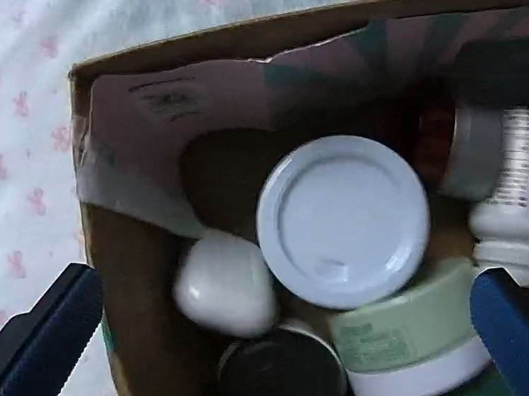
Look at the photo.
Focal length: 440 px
Input: Suppose the camera faces due south. Is the pale green jar at <405, 348> on the east or west side of the black round jar at <282, 389>?
1: east
2: west
Output: 2
Input: Discarding the one that sits higher in the picture, which of the black round jar at <282, 389> or the white round lid is kept?
1: the white round lid
2: the black round jar
Output: 2
Input: If x-coordinates increased from the right edge toward the left edge, would the black round jar at <282, 389> have a higher x-coordinate than the pale green jar at <405, 348>?
1: yes
2: no
Output: 1
Input: Sorting the black round jar at <282, 389> and the white round lid by pixel row counted from the top, smallest first, which ends up first in the list: the black round jar at <282, 389> or the white round lid?
1: the black round jar
2: the white round lid
Output: 2
